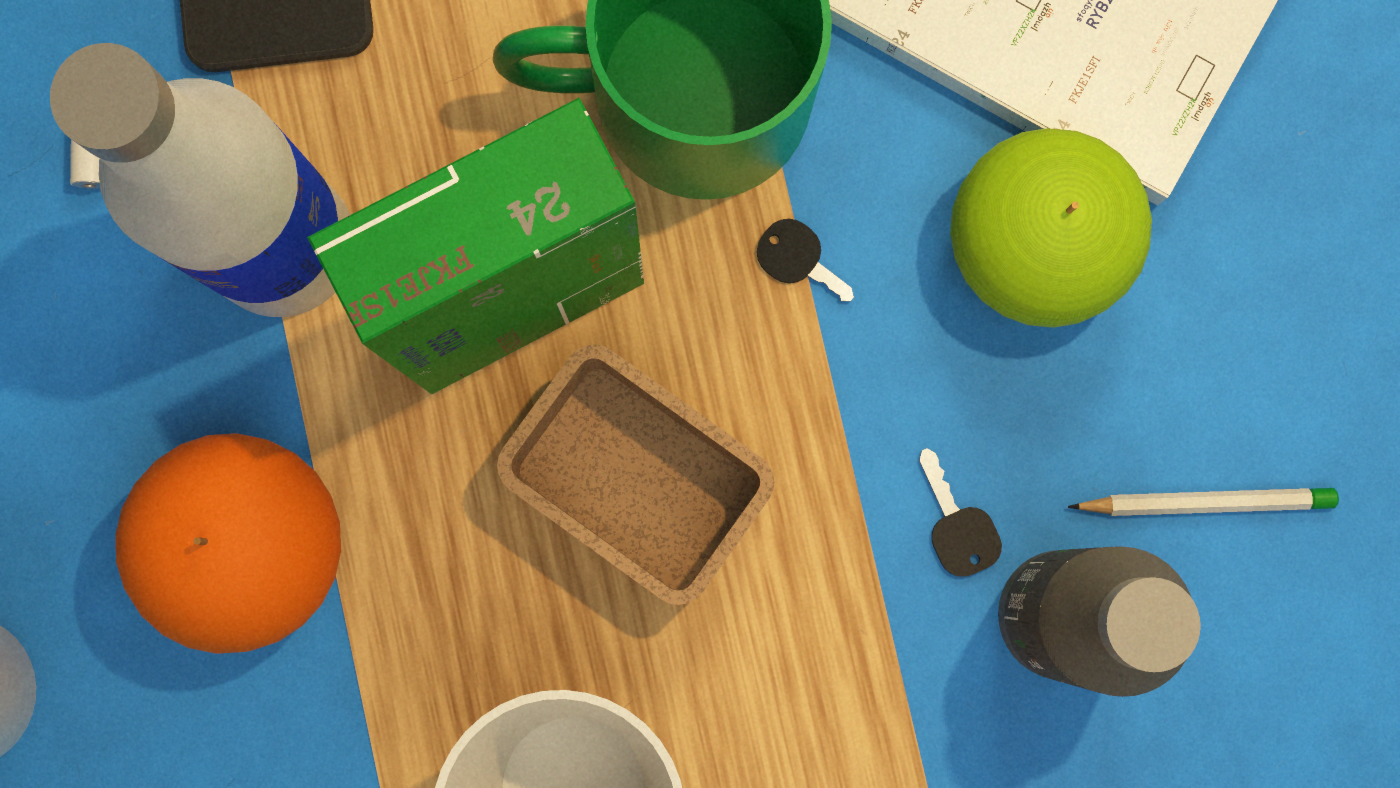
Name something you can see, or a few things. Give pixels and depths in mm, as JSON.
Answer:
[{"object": "bottle", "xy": [200, 178], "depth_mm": 573}]

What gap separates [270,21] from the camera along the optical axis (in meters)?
0.748

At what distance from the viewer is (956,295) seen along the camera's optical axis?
2.461 ft

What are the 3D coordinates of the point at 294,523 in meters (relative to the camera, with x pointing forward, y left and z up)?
(0.673, 0.146, -0.046)

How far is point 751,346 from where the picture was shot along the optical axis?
746 mm

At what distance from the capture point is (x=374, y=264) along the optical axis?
579 millimetres

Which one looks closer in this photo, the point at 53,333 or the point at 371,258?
the point at 371,258

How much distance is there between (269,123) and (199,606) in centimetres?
17.6

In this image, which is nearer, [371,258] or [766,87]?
[371,258]

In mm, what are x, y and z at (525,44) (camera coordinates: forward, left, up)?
(674, 63, 126)

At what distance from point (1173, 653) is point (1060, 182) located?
18.3 centimetres

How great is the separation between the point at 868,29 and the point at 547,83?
0.129 m

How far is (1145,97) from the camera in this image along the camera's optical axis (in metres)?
0.741

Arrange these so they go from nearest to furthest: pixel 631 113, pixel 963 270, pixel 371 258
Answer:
pixel 371 258
pixel 631 113
pixel 963 270

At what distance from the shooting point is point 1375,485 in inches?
29.33

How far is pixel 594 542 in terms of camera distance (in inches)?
27.44

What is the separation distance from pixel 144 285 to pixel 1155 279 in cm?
40.4

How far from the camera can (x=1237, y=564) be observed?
2.432 ft
